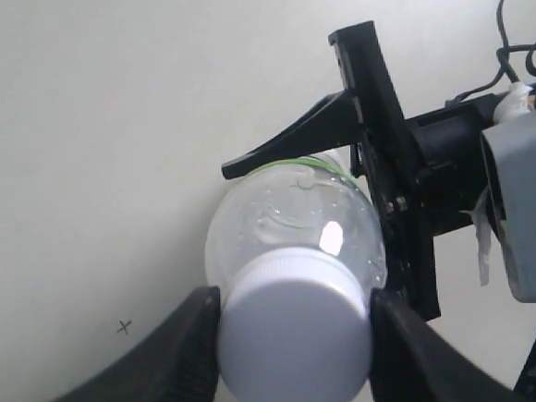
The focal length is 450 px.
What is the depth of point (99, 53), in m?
0.30
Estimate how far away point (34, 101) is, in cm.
28.1
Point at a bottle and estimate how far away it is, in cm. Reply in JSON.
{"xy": [297, 258], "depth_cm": 11.0}
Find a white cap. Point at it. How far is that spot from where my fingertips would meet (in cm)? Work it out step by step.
Where the fingertips would meet: at (300, 322), depth: about 12.0 cm
White cap: at (312, 358), depth: about 8.2 cm
Forward = object depth - fingertip depth = 8.2 - 12.0 = -3.8 cm
Right of the fingertips: about 0.2 cm
Down from the fingertips: about -0.4 cm
Total distance = sqrt(forward^2 + right^2 + down^2) = sqrt((-3.8)^2 + 0.2^2 + (-0.4)^2) = 3.8 cm
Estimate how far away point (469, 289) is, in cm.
41.5
